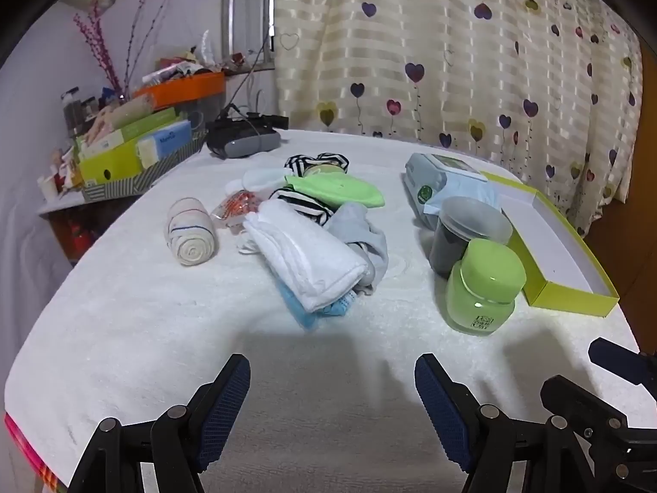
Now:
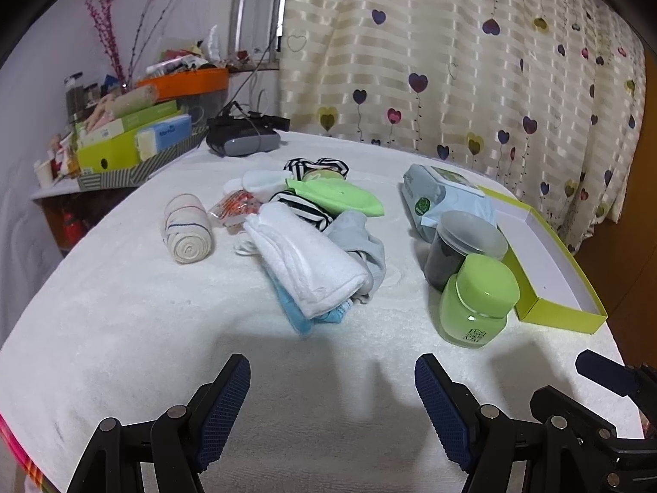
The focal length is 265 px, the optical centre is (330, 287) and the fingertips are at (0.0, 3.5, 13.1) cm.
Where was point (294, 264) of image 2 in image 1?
[293, 259]
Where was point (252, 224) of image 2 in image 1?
[252, 222]
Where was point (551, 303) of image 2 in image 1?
[560, 286]
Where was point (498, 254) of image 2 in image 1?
[503, 238]
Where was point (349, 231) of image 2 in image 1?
[349, 223]
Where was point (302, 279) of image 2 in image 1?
[302, 273]
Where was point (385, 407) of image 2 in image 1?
[392, 399]
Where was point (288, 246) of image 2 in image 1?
[287, 242]
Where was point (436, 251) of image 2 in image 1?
[440, 238]
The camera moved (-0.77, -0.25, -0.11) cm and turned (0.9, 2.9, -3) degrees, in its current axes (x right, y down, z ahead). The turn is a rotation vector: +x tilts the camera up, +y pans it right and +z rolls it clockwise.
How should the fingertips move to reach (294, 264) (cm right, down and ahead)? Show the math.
Same point in image 1: (293, 259)
Lens distortion: small
Without the rotation = (293, 259) rotated by (-0.9, -2.9, 3) degrees = (281, 261)
Disparity in x = 281 - 294 = -13 px
Pixels from centre = 281 - 330 = -49 px
Depth = (focal length × move right - pixels from centre × move ahead) / disparity = (265 × (-0.77) - (-49) × (-0.11)) / (-13) = (-204.05 - 5.39) / (-13) = -209.44 / (-13) = 16.1 cm
Right of the camera = (x - centre x) × depth / focal length = (294 - 330) × 16.1 / 265 = -2.2 cm
Down from the camera = (y - centre y) × depth / focal length = (264 - 287) × 16.1 / 265 = -1.4 cm
From the fingertips = (right, down, depth) - fingertips = (-2.2, -1.4, 16.1) - (0.0, 3.5, 13.1) = (-2.2, -4.9, 3.0) cm
If I closed now, would that point be between the fingertips? no
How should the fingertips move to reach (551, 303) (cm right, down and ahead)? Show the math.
Same point in image 1: (560, 286)
Lens distortion: too large to triangulate
Depth by eye ≈ 18.8 cm
Right of the camera ≈ 21.2 cm
Down from the camera ≈ 1.6 cm
From the fingertips = (right, down, depth) - fingertips = (21.2, 1.6, 18.8) - (0.0, 3.5, 13.1) = (21.2, -1.9, 5.7) cm
If I closed now, would that point be between the fingertips? no
